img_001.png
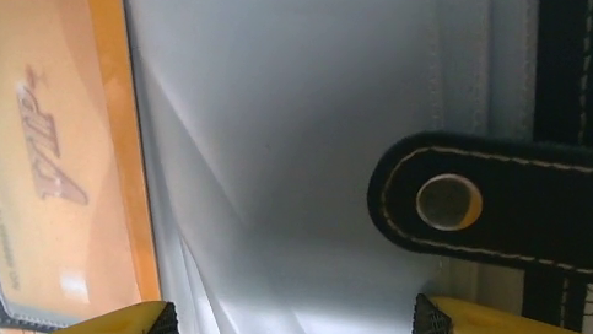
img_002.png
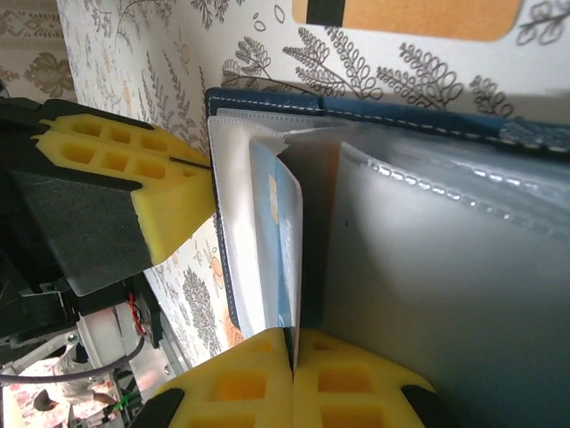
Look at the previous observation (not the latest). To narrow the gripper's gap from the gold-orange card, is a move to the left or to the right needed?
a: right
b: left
b
